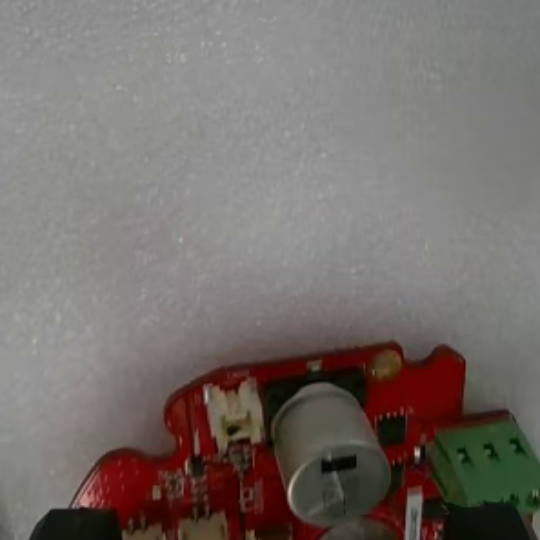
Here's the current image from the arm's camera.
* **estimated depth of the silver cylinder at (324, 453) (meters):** 0.10
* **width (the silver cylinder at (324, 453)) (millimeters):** 15
